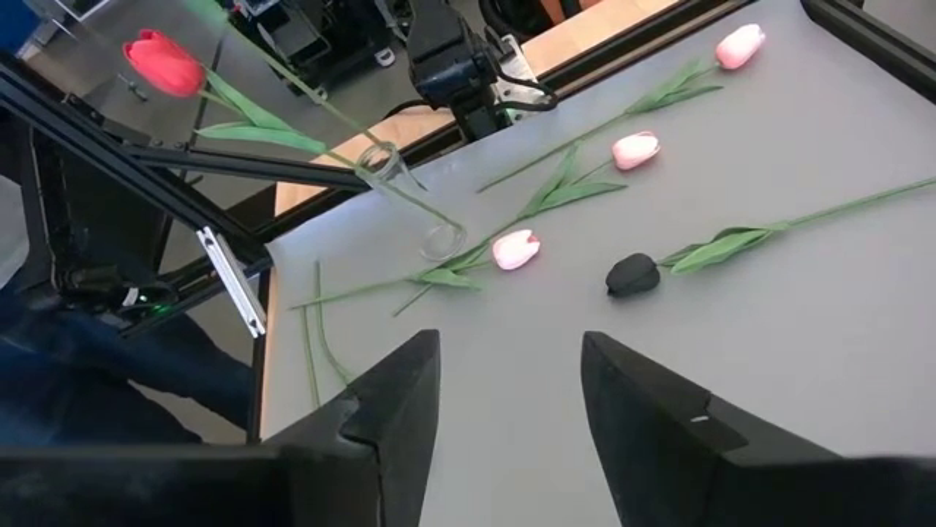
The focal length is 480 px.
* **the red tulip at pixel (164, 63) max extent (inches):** 2.0
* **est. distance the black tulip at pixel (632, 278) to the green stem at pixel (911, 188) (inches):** 8.7
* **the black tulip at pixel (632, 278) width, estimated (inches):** 1.7
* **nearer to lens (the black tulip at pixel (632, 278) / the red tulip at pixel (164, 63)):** red tulip
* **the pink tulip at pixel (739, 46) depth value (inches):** 18.9
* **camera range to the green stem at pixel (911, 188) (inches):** 14.5
